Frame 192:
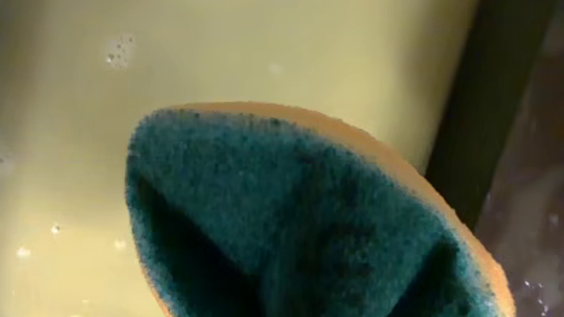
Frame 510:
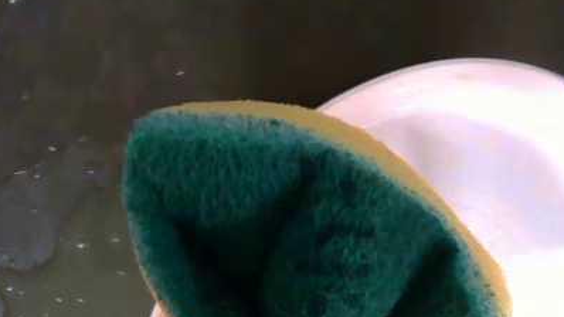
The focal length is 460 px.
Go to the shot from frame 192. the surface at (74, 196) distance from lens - 7.0 inches.
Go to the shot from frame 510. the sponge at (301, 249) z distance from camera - 2.7 inches.
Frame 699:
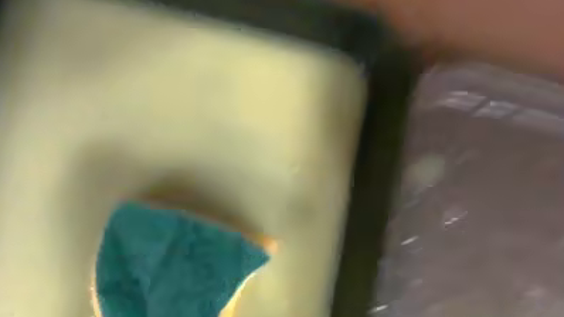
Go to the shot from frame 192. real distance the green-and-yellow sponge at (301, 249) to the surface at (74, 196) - 5.3 inches.
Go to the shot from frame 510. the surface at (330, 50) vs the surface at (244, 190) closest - The surface at (244, 190).
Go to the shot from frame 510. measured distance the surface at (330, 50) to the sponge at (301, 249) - 3.4 inches.
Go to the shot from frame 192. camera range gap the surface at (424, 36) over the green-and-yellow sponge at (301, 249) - 4.4 inches.
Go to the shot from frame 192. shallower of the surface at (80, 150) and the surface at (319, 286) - The surface at (319, 286).
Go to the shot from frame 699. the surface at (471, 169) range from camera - 9.1 inches.
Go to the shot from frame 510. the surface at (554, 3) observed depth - 6.2 inches.
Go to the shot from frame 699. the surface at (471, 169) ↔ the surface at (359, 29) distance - 3.5 inches.
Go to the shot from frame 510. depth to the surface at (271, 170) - 2.8 inches.
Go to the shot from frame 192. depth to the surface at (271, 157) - 2.9 inches.
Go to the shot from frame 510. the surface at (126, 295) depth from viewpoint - 5.5 inches.
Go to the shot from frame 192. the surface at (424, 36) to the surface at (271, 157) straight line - 5.3 inches.
